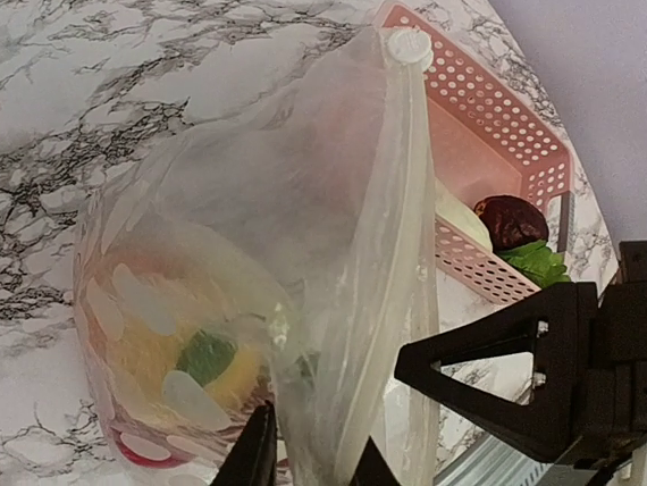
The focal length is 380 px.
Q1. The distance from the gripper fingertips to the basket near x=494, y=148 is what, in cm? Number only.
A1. 44.7

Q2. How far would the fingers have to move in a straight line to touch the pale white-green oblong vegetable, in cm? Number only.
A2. 27.3

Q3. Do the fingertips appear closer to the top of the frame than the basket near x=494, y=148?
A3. no

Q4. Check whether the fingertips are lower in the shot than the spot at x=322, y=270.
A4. yes

